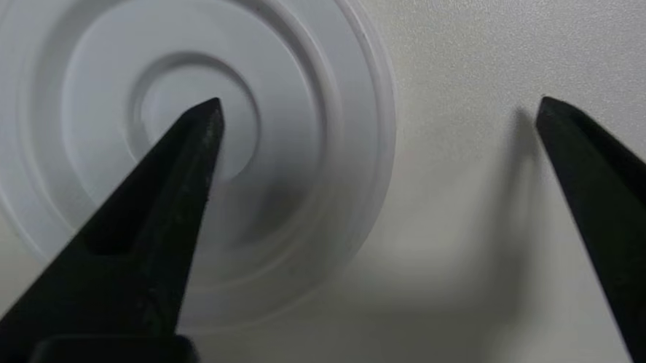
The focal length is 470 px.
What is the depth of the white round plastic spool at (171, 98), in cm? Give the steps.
True size ≈ 10.2 cm
Opposite edges: (0, 11), (380, 205)
Size in the image = √((380 - 0)² + (205 - 11)²) = 427 px
Distance = focal length · true size / size in the image = 470 · 10.2 / 427 = 11.2 cm
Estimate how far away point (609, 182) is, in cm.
9.2
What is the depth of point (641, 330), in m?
0.083
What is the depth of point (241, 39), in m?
0.114
